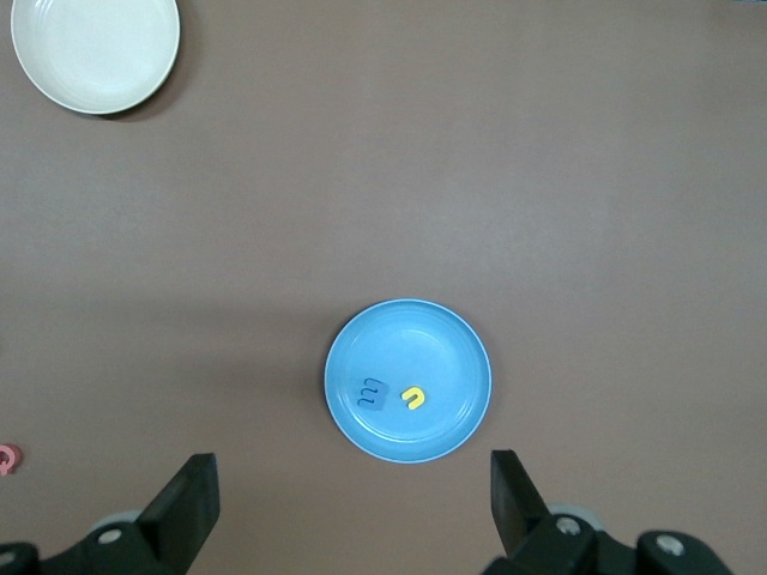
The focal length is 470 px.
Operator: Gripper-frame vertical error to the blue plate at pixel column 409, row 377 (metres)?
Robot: 0.093 m down
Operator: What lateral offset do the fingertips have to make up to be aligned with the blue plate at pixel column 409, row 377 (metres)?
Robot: 0.042 m to the right
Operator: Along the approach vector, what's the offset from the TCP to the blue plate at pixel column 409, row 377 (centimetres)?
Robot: roughly 39.1 cm
